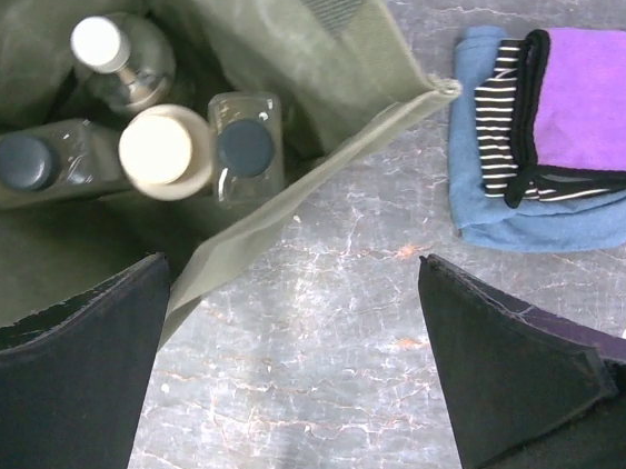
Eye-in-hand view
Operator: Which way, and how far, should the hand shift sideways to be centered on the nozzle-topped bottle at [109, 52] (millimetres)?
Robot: left by 115mm
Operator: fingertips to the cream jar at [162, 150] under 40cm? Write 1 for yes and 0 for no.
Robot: 1
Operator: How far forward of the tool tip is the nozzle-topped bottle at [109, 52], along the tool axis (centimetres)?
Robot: around 17.0cm
